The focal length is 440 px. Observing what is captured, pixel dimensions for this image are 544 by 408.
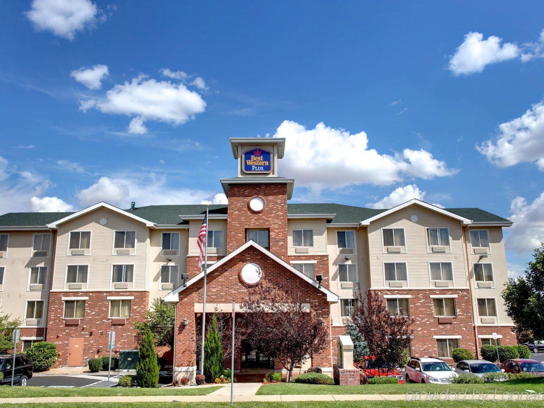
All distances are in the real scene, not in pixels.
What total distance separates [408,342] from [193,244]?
19432 millimetres

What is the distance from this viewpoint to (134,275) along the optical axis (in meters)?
36.1

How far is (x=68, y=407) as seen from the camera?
13.7 metres

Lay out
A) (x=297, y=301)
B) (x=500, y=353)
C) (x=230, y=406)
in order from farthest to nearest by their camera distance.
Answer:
1. (x=500, y=353)
2. (x=297, y=301)
3. (x=230, y=406)

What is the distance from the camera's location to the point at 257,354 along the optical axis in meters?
28.6

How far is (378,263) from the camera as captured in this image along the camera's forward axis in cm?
3629

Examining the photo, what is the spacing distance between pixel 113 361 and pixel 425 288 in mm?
24982

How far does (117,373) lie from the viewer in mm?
31291

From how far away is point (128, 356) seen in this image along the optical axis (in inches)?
1250

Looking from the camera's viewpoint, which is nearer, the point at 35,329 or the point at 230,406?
the point at 230,406

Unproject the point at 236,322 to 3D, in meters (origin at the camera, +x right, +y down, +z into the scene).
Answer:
(-1.88, 6.33, 23.52)

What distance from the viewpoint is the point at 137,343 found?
34274 millimetres

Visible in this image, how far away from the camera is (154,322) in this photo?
33.1m

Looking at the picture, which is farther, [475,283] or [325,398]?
[475,283]

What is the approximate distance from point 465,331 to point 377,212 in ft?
38.4

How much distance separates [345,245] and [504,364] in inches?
600

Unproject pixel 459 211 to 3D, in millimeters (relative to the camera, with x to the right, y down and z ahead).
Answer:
(17273, 692, 41171)

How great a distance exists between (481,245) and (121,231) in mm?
30633

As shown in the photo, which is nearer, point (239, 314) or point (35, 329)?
point (239, 314)

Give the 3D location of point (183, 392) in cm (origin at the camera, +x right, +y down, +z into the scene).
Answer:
(-332, 709, 1648)

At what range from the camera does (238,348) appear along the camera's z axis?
24.9 metres

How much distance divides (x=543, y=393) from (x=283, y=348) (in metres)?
9.91

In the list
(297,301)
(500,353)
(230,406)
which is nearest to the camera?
(230,406)
